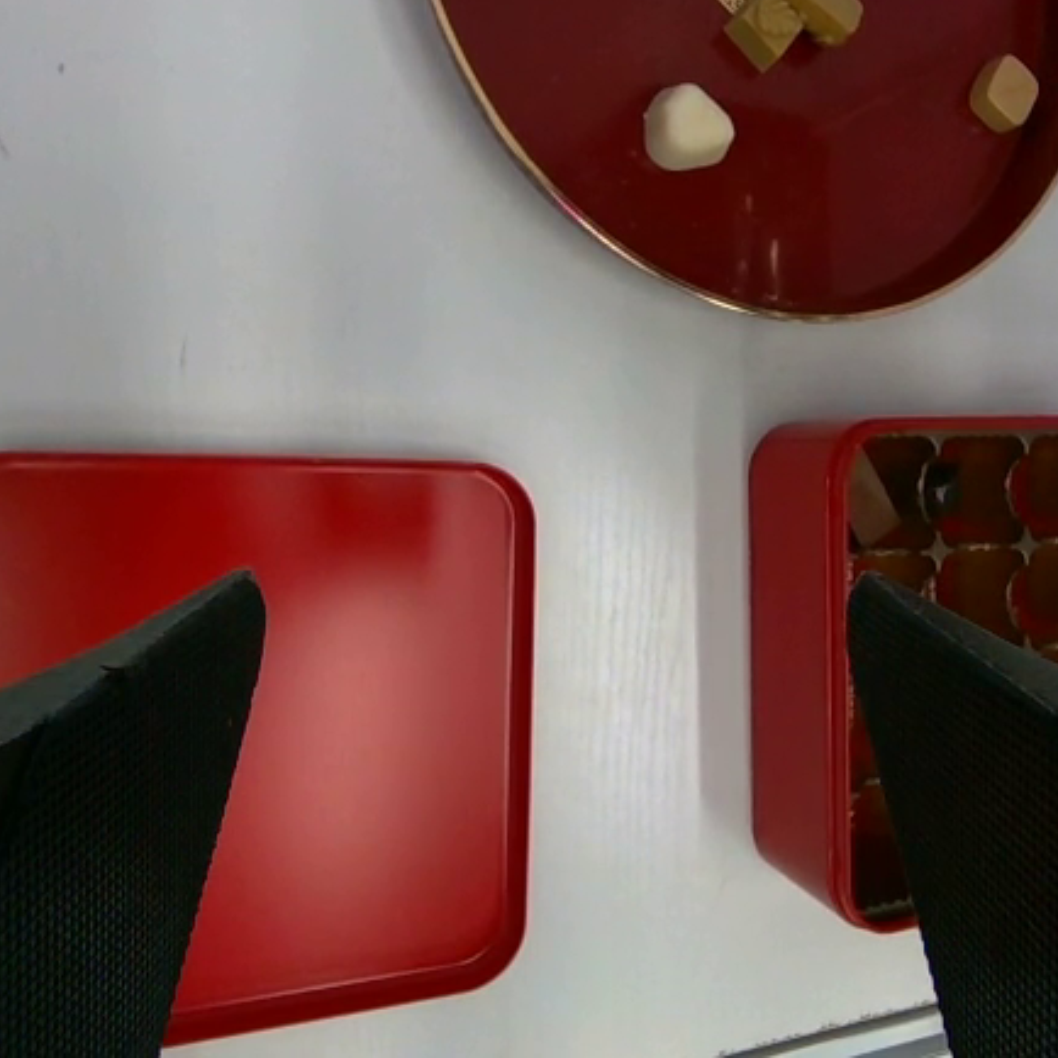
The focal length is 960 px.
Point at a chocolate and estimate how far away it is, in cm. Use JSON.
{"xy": [688, 125], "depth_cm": 34.2}
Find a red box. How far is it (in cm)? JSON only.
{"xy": [798, 620], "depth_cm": 34.9}
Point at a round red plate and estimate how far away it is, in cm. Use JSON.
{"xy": [891, 181], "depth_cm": 39.2}
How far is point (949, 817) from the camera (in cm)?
11.2
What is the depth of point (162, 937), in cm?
11.2
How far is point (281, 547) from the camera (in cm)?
31.3
